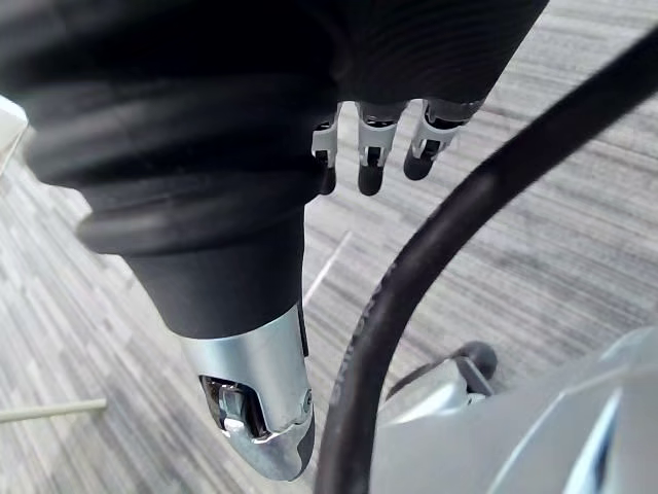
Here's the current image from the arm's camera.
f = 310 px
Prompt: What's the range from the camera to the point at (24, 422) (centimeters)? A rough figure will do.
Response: about 92 cm

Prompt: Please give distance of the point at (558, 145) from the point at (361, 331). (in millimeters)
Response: about 55 mm

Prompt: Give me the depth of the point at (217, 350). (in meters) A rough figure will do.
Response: about 0.07 m

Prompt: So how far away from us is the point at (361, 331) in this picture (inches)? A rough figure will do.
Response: about 3 in

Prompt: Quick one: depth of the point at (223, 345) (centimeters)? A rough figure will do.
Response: about 6 cm

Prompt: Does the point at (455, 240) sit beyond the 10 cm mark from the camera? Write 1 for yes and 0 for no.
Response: 0

